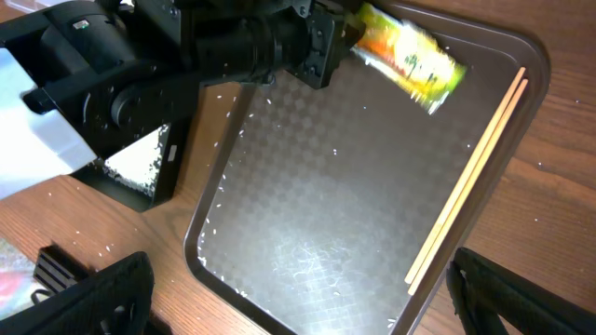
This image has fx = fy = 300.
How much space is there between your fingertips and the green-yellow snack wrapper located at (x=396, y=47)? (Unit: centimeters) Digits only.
29.5

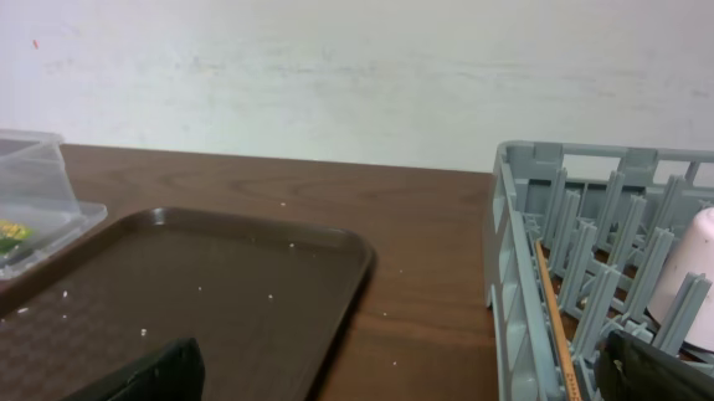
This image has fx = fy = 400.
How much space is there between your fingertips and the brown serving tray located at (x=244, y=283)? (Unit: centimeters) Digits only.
31.7

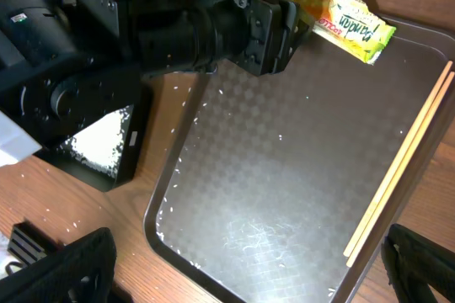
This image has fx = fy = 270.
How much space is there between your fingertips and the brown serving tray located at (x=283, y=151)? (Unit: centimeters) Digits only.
26.5

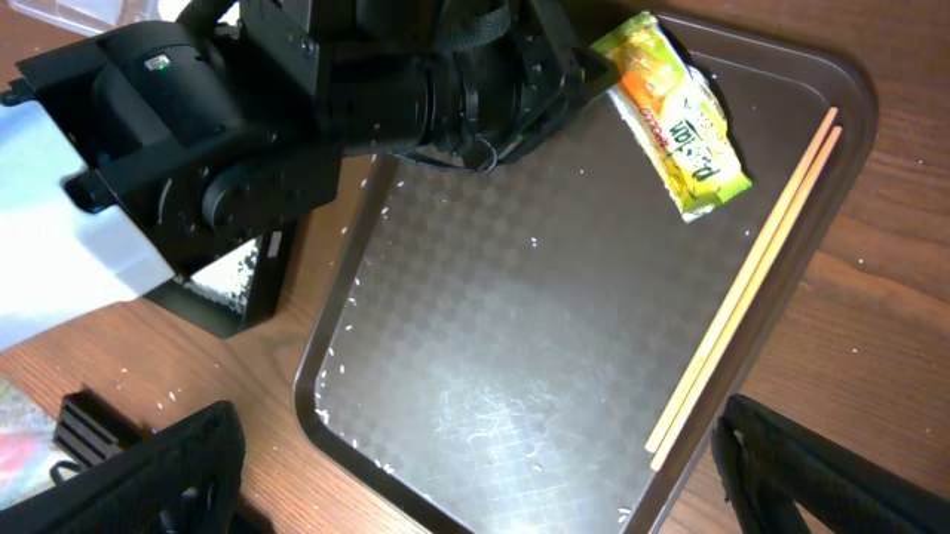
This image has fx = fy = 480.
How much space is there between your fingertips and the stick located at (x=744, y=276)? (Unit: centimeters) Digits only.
27.2

